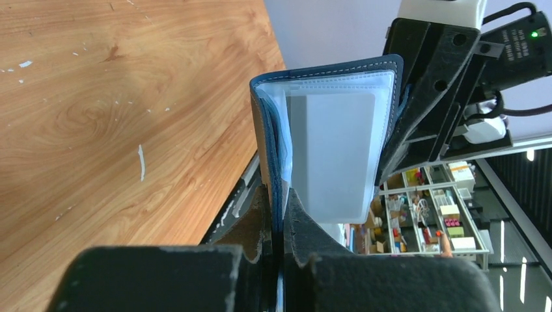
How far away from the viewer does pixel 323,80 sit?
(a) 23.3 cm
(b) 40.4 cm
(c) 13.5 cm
c
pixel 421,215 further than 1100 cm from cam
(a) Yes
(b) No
b
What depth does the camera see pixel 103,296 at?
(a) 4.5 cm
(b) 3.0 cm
b
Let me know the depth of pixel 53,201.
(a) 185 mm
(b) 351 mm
a
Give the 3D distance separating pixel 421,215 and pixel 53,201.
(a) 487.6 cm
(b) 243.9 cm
a
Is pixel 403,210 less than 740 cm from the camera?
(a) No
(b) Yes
b
